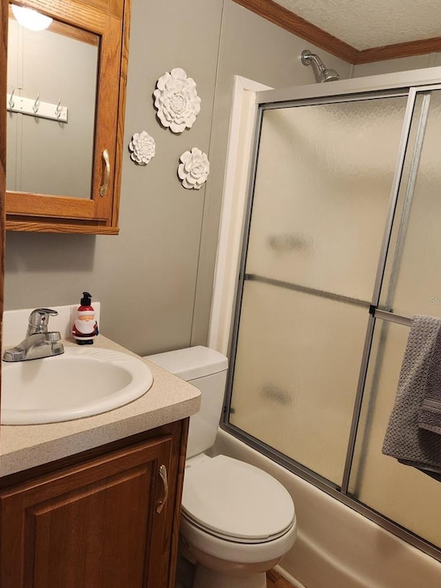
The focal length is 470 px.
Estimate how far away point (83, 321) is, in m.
1.52
